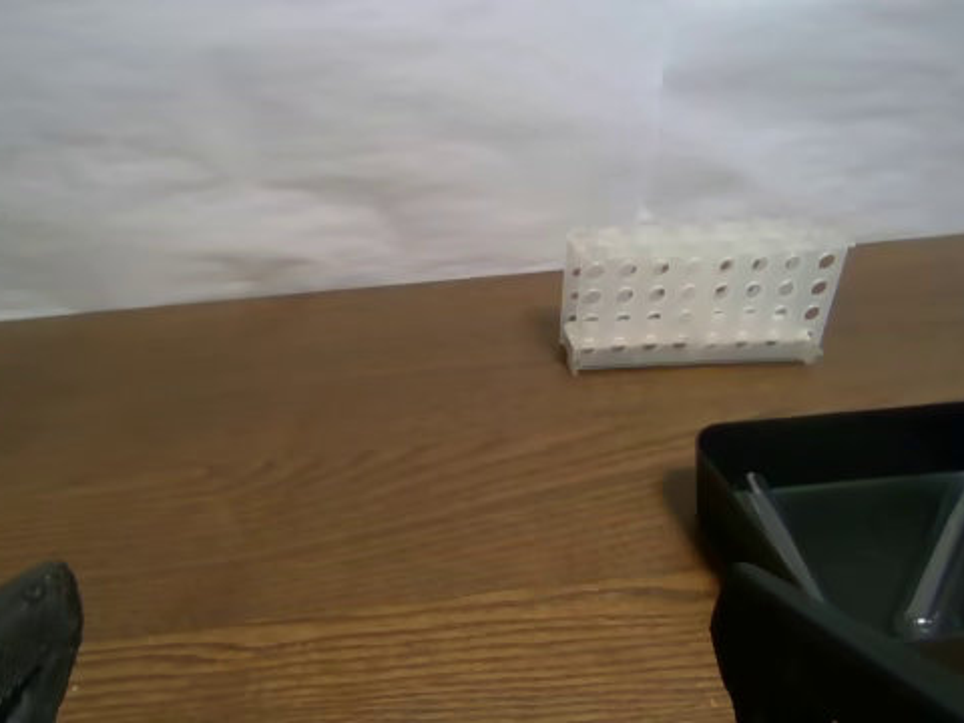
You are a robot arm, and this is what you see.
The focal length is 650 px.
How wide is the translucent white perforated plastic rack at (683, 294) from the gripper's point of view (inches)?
3.9
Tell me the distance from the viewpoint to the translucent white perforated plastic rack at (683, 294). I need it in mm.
461
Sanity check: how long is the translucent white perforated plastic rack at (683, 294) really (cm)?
19.4
